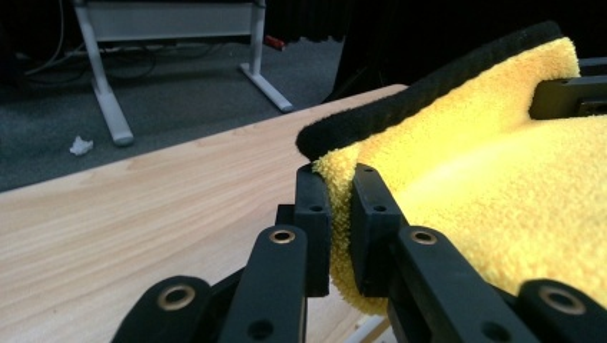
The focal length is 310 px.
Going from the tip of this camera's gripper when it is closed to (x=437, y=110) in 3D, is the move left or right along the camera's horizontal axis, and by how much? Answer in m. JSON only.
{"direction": "right", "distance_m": 0.043}

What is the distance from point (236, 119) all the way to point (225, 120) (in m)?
0.053

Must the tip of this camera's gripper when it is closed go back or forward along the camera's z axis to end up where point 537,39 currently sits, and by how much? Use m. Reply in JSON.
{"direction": "forward", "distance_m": 0.032}

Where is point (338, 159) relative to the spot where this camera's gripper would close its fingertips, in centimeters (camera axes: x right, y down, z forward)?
(0.0, -0.6, -1.9)

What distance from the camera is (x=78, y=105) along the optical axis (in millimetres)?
1316

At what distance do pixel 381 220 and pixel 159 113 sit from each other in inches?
58.22

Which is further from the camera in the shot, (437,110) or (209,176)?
(209,176)

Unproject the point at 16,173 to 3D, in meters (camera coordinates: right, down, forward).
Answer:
(-0.949, 0.006, 1.019)

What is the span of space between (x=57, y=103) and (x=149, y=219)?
140.6cm

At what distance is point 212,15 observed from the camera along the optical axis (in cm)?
143.6

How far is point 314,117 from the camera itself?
43.5 cm

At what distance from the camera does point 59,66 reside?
148.3cm

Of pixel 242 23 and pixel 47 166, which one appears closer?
pixel 47 166

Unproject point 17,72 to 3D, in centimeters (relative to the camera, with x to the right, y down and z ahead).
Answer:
(-99.9, -34.9, 107.9)

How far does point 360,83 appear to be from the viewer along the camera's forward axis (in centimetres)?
138.4

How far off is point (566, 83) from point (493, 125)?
0.039 m

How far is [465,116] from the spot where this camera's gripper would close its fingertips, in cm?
7.0

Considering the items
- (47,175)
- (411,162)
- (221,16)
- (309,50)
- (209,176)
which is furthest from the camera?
(309,50)

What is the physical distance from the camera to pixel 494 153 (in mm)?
135

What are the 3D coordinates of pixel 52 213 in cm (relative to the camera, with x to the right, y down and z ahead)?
(-21.0, 3.5, 25.8)

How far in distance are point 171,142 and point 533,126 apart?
1.283 m

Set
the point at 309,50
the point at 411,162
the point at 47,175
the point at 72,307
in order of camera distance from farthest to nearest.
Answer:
the point at 309,50
the point at 47,175
the point at 72,307
the point at 411,162

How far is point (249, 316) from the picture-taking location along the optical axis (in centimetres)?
4.9

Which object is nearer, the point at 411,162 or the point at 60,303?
the point at 411,162

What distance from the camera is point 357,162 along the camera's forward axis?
0.335ft

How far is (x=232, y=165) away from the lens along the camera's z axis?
1.110 ft

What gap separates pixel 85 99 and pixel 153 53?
0.533 metres
